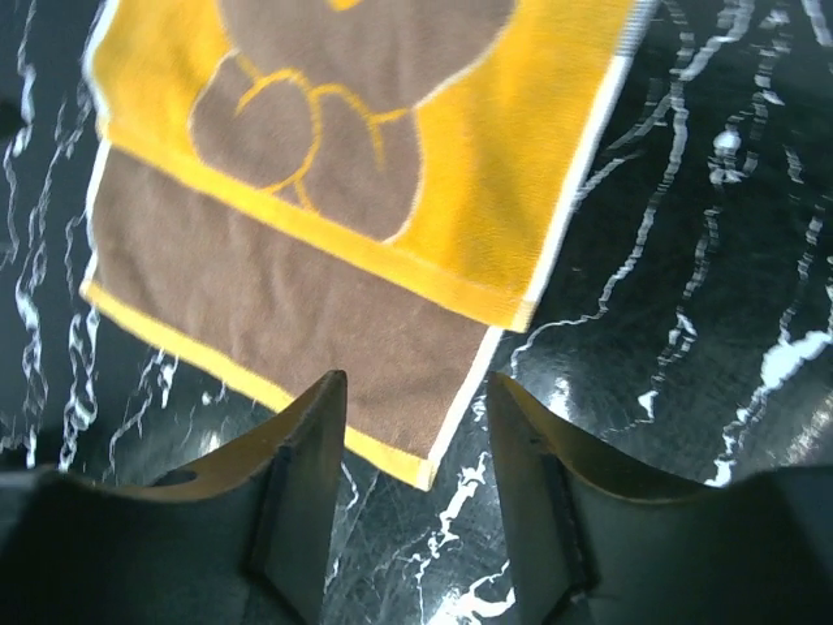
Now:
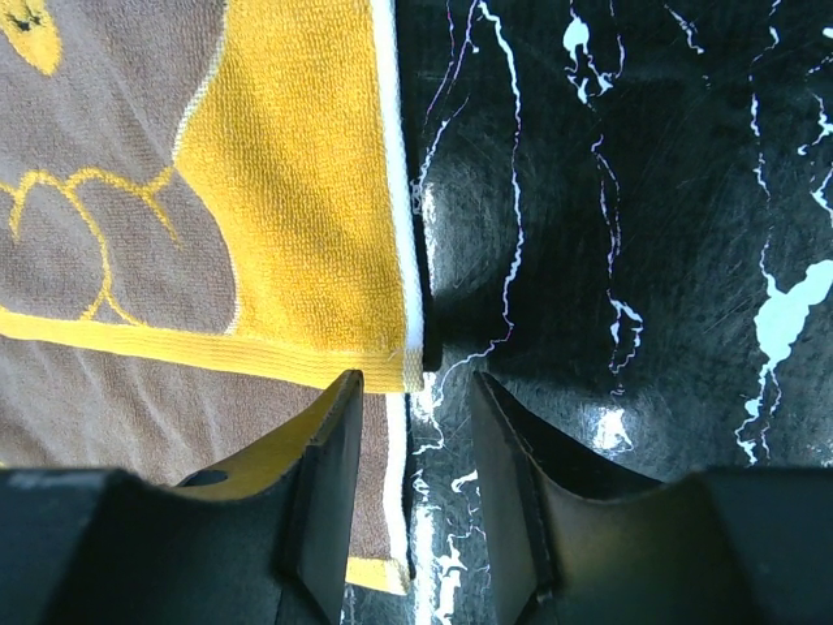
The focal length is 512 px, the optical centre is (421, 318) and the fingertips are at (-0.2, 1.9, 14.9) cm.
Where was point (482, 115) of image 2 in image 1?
[645, 165]
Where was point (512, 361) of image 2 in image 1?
[592, 334]
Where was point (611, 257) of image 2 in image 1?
[689, 285]
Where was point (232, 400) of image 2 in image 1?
[356, 296]
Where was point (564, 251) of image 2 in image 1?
[660, 271]
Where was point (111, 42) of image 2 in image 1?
[416, 10]
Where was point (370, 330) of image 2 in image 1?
[504, 277]
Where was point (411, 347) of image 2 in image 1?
[529, 299]
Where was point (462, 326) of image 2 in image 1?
[566, 298]
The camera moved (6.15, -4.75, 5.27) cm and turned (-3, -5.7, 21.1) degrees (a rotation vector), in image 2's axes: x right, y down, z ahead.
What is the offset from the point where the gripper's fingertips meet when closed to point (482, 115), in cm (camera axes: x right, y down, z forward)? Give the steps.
In image 1: (645, 165)
Lens distortion: small
With the camera's turn undone = (645, 165) rotated by (3, 5.7, -21.1) degrees = (632, 43)
Shift in x = 632 - 482 = 150 px
Pixels from centre = 632 - 421 = 211 px
Depth = (focal length * move right - pixels from centre * move ahead) / shift = (512 * 6.15 - 211 * 5.27) / 150 = (3148.8 - 1111.97) / 150 = 2036.83 / 150 = 13.6 cm
Right of the camera = (x - centre x) * depth / focal length = (482 - 421) * 13.6 / 512 = 1.6 cm
Down from the camera = (y - centre y) * depth / focal length = (115 - 318) * 13.6 / 512 = -5.4 cm
From the fingertips = (right, down, depth) - fingertips = (1.6, -5.4, 13.6) - (-0.2, 1.9, 14.9) = (1.8, -7.3, -1.3) cm
Would closing now pinch that exact spot? no
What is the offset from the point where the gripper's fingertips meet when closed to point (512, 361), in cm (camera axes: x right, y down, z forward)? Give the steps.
In image 1: (592, 334)
Lens distortion: small
With the camera's turn undone = (592, 334) rotated by (3, 5.7, -21.1) degrees = (639, 233)
Shift in y = 233 - 361 = -128 px
Pixels from centre = 233 - 318 = -85 px
Depth = (focal length * move down - pixels from centre * move ahead) / shift = (512 * (-4.75) - (-85) * 5.27) / (-128) = (-2432 - (-447.95)) / (-128) = -1984.05 / (-128) = 15.5 cm
Right of the camera = (x - centre x) * depth / focal length = (512 - 421) * 15.5 / 512 = 2.8 cm
Down from the camera = (y - centre y) * depth / focal length = (361 - 318) * 15.5 / 512 = 1.3 cm
From the fingertips = (right, down, depth) - fingertips = (2.8, 1.3, 15.5) - (-0.2, 1.9, 14.9) = (3.0, -0.6, 0.6) cm
Would closing now pinch that exact spot? maybe
